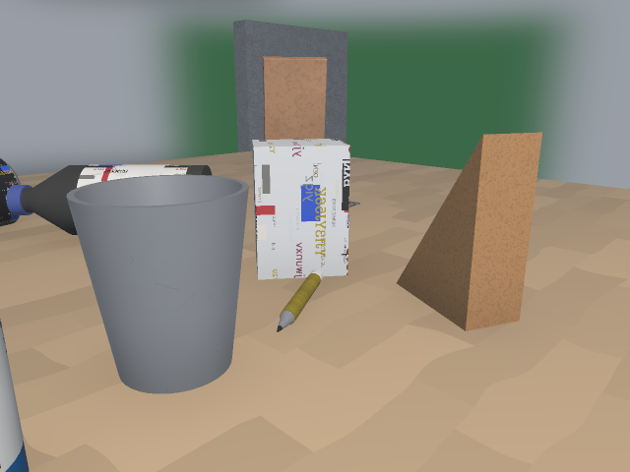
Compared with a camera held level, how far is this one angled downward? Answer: 16°
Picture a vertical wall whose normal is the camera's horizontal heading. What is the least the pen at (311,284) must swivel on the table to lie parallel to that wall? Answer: 76°
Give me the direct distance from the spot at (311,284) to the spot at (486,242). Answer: 5 inches
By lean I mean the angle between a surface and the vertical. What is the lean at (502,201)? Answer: 0°
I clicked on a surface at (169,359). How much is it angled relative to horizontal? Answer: 82°
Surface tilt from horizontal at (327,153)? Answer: 90°
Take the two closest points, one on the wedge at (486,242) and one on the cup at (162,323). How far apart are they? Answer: 5 inches
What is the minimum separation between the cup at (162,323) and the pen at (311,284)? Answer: 1 inch
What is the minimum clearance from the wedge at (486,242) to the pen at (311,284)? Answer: 2 inches
